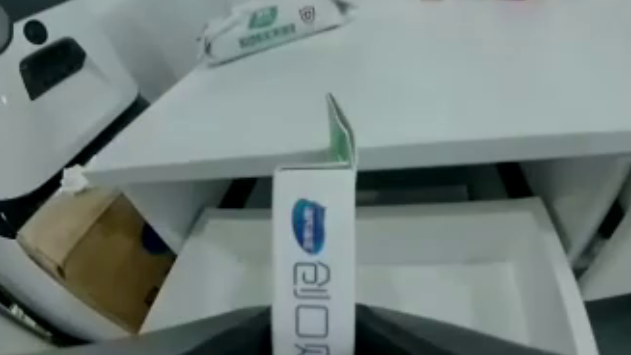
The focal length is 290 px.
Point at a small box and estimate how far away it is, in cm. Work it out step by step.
Pixel: (315, 288)
Opposite edges: (271, 299), (356, 299)
Span in pixels = 356 - 271 = 85 px
True span: about 2.7 cm
Depth = focal length * true span / span in pixels = 290 * 2.7 / 85 = 9.2 cm
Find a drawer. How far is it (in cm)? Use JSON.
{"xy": [450, 259], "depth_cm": 27.1}
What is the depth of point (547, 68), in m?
0.17
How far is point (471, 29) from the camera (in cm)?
25.5
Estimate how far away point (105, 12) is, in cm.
75.7
